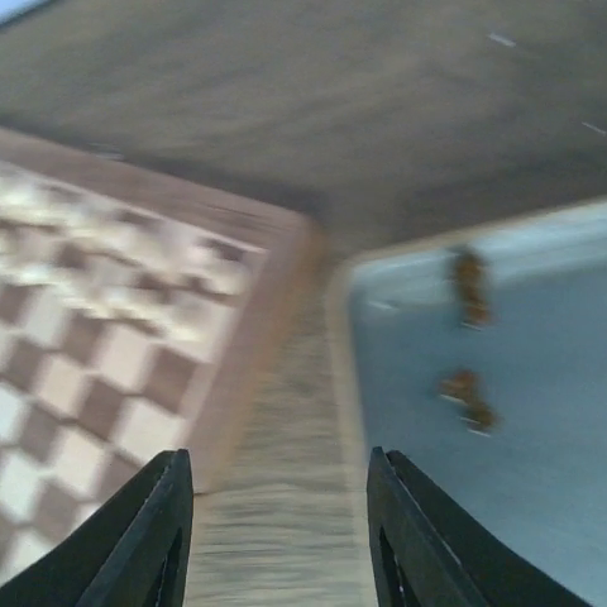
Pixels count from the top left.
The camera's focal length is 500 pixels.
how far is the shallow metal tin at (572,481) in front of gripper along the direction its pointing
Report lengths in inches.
Approx. 3.2 inches
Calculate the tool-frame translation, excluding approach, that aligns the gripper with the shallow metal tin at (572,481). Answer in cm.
Right by 12.2 centimetres; down by 8.1 centimetres
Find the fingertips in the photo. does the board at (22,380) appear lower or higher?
Higher
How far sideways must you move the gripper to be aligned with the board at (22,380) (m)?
Left by 0.145 metres
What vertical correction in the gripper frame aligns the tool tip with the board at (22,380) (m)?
Down by 0.086 metres
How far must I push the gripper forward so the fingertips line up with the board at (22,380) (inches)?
Approx. 6.3 inches
